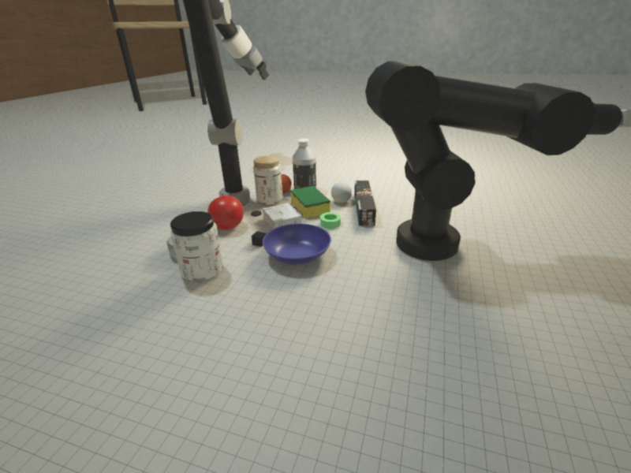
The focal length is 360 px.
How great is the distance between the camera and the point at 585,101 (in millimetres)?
539

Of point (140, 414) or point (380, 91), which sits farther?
point (380, 91)

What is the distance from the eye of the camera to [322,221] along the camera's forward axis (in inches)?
33.01

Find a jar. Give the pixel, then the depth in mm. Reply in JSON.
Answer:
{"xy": [267, 180], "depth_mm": 911}

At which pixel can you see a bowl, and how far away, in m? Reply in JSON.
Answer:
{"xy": [296, 243], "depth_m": 0.773}

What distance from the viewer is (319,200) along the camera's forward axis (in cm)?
88.3

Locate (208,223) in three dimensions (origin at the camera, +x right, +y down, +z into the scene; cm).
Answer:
(-18.9, -2.3, 63.1)

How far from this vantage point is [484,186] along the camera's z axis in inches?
40.88

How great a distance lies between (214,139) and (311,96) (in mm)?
1801

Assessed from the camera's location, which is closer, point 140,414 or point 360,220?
point 140,414

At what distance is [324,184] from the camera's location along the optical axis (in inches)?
42.25

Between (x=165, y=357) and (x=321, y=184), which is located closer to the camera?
(x=165, y=357)

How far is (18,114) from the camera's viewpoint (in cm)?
213.0

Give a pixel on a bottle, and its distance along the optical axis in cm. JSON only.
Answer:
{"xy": [304, 165], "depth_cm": 96.6}

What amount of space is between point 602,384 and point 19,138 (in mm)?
2188

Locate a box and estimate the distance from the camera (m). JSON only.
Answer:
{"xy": [364, 203], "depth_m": 0.850}

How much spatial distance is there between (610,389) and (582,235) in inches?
17.44

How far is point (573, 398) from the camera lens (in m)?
0.445

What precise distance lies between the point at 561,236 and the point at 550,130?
33.2 centimetres

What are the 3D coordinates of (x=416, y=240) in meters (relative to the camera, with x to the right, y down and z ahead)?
(0.203, 0.009, 0.714)

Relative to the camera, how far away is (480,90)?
568 millimetres
